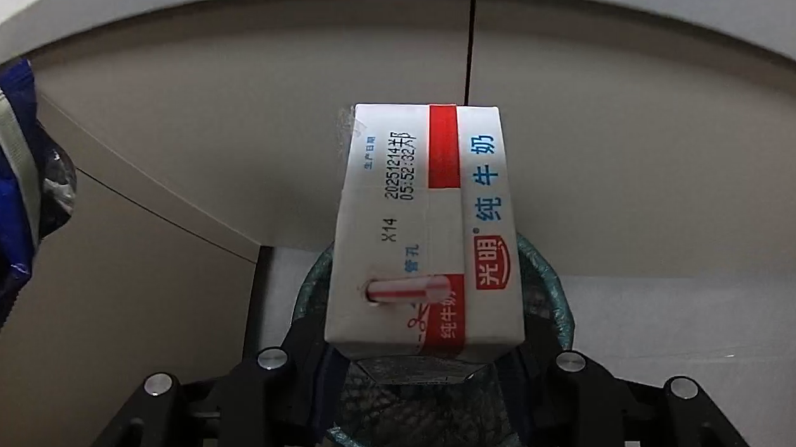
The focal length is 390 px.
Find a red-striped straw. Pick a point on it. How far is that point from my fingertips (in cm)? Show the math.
Where the fingertips would meet: pixel (429, 299), depth ≈ 12.9 cm
Red-striped straw: pixel (428, 287), depth ≈ 7.3 cm
Ahead = object depth - fingertip depth = 7.3 - 12.9 = -5.6 cm
Right of the fingertips ≈ -0.1 cm
Down from the fingertips ≈ -1.8 cm
Distance = √(ahead² + right² + down²) = √((-5.6)² + (-0.1)² + (-1.8)²) = 5.9 cm
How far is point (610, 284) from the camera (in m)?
0.830
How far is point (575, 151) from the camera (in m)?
0.274
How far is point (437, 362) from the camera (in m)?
0.082
